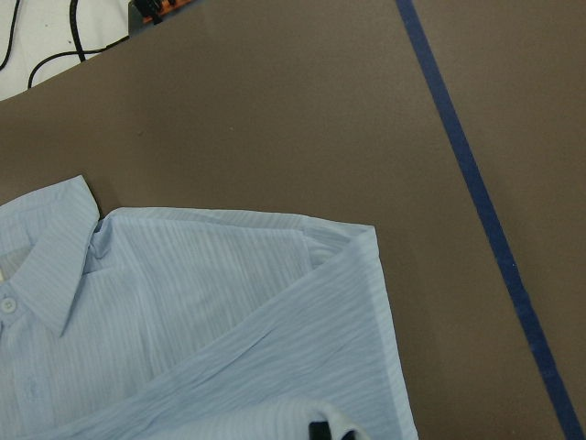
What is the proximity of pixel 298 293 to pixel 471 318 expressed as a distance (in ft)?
0.35

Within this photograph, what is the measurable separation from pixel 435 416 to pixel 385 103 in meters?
0.20

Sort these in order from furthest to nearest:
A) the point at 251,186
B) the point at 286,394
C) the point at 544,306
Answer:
1. the point at 251,186
2. the point at 286,394
3. the point at 544,306

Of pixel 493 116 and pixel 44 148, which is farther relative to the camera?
pixel 44 148

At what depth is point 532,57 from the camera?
10.54 inches

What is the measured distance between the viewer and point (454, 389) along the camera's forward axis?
257 mm

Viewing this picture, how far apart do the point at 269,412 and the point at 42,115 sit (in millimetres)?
309

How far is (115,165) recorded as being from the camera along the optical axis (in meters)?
0.33

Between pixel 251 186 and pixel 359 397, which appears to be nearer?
pixel 359 397

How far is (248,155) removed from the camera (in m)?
0.31

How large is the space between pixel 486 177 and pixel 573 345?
11.0 cm

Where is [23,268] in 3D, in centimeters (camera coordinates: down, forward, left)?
(3.9, 33.6, 21.6)

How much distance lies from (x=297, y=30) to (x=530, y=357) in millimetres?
264

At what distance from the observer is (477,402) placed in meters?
0.25

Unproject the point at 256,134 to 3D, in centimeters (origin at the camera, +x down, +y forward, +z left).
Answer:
(-6.1, 30.6, 2.7)

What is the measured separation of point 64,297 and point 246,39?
0.24 meters

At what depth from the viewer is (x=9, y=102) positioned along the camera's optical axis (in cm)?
35.9

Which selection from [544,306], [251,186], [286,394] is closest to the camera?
[544,306]

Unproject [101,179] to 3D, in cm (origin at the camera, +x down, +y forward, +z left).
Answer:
(-3.1, 33.2, 15.1)

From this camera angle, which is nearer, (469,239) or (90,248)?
(469,239)

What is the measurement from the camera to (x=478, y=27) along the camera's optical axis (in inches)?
10.94

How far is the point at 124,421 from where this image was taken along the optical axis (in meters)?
0.30

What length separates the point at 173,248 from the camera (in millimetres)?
309
